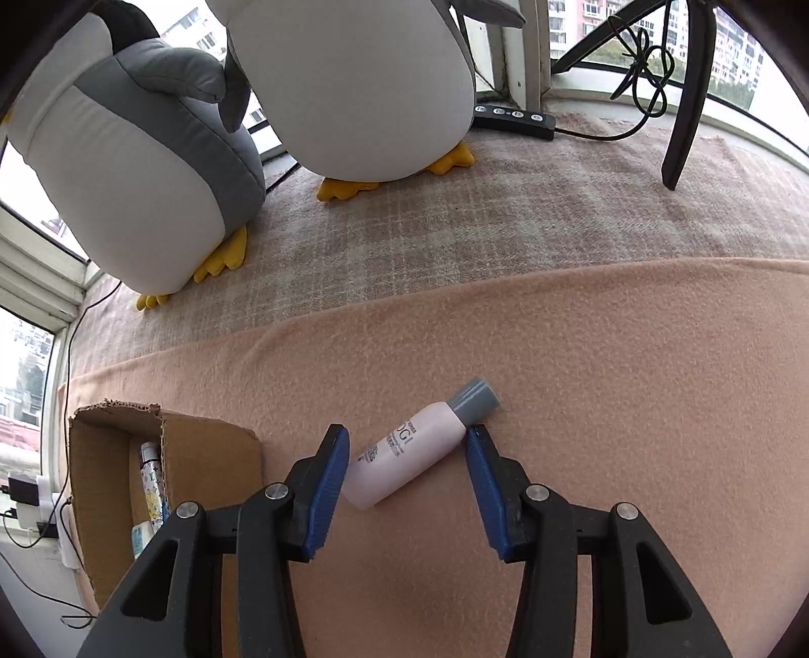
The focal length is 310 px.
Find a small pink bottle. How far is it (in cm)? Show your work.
Location: (431, 435)
Endpoints: (404, 423), (432, 464)
Size in the image = √((432 − 404)² + (464 − 423)²) = 50 px
Physical size ≈ 1.9 cm
Distance from the camera = focal length × physical size ÷ size in the image = 310 × 1.9 ÷ 50 = 11.8 cm
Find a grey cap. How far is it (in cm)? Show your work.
Location: (476, 401)
Endpoints: (457, 416), (490, 388)
Size in the image = √((490 − 457)² + (416 − 388)²) = 43 px
Physical size ≈ 1.7 cm
Distance from the camera = focal length × physical size ÷ size in the image = 310 × 1.7 ÷ 43 = 12.3 cm
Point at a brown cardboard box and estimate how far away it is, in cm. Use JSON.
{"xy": [212, 460], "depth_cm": 10.5}
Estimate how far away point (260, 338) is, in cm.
16.7
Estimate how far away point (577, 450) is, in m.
0.112
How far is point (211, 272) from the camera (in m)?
0.197
